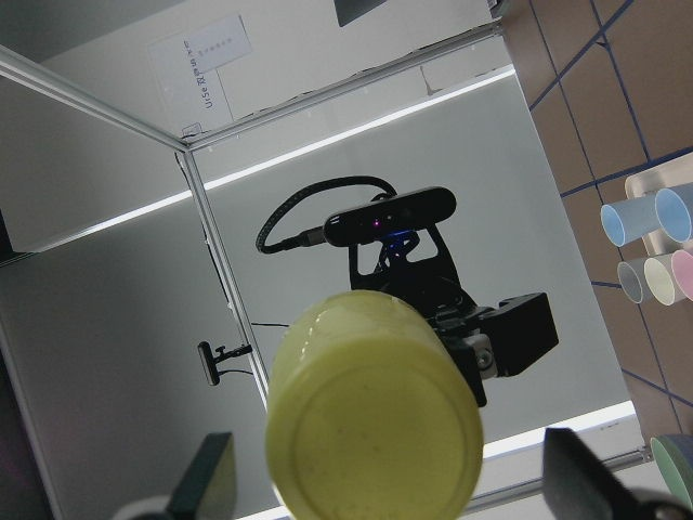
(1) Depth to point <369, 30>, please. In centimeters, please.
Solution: It's roughly 241.1 centimeters from the lens.
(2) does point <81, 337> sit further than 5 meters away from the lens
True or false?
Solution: False.
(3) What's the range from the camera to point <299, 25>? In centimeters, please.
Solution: Depth: 244.7 centimeters.
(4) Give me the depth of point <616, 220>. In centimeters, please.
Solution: Depth: 84.1 centimeters.
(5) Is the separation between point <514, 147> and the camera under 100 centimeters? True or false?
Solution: False.
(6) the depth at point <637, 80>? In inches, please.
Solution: Close to 31.3 inches.
